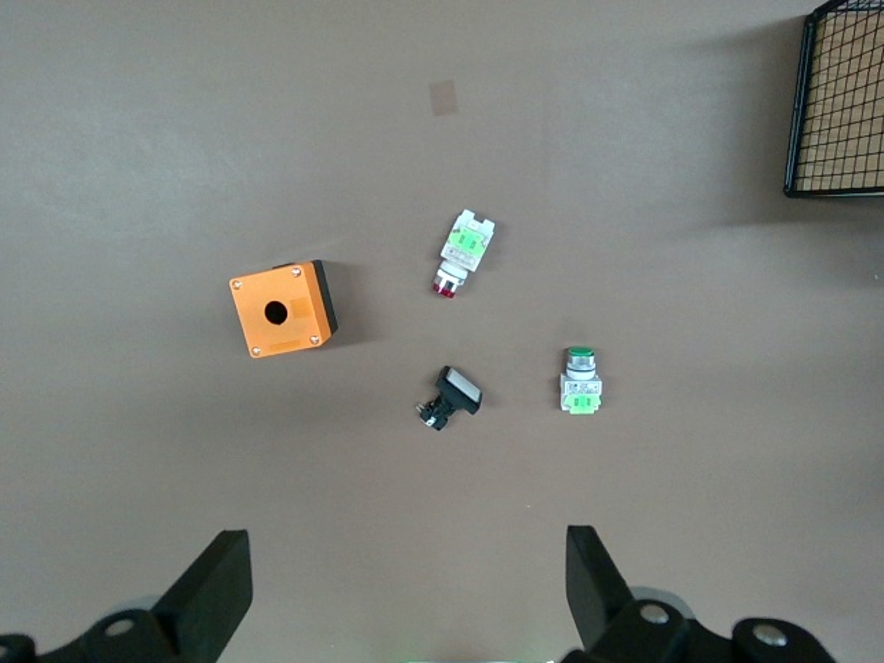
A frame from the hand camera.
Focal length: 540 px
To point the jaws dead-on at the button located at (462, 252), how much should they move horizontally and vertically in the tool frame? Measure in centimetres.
To center the button located at (462, 252) on the tool axis, the gripper moves 2 cm to the right and 11 cm up.
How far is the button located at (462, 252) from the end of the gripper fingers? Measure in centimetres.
The separation between the fingertips and the button located at (462, 252) measures 37 cm.
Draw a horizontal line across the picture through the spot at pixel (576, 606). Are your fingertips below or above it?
In the picture, the fingertips are above the spot at pixel (576, 606).
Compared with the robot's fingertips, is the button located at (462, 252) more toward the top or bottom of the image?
The button located at (462, 252) is nearer the top of the image than the robot's fingertips.
